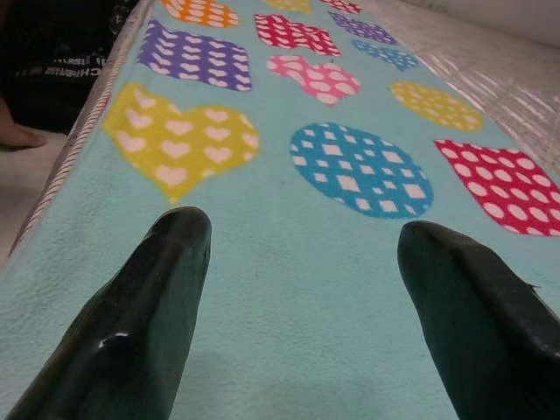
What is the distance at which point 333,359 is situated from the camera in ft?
0.565

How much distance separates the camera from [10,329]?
0.142 meters

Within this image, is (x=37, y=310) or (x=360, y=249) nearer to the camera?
(x=37, y=310)

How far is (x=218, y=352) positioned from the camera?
160 millimetres

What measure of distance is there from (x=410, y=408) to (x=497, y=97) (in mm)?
649

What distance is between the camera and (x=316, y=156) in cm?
30.8

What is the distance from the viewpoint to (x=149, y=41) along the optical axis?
1.246 feet

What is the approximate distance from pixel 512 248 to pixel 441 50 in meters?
0.680

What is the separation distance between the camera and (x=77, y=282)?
0.165 metres

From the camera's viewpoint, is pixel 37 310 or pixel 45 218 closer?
pixel 37 310

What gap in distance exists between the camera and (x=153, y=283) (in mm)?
65

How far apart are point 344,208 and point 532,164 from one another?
0.309m

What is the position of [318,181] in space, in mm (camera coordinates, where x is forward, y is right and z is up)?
(279, 27, 21)

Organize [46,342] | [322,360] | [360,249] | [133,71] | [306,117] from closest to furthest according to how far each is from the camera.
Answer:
[46,342]
[322,360]
[360,249]
[133,71]
[306,117]

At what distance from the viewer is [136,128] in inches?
10.36

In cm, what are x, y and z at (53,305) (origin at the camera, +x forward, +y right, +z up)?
(15.4, -10.0, -4.2)

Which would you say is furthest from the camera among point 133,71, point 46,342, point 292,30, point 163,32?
point 292,30

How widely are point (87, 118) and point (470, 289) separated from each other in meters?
0.282

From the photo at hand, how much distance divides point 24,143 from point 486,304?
0.947m

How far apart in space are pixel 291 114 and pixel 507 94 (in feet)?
1.749

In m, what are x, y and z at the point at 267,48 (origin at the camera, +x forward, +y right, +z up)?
(0.481, -0.022, 0.217)

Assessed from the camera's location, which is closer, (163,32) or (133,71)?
(133,71)

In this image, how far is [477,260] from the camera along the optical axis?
72mm
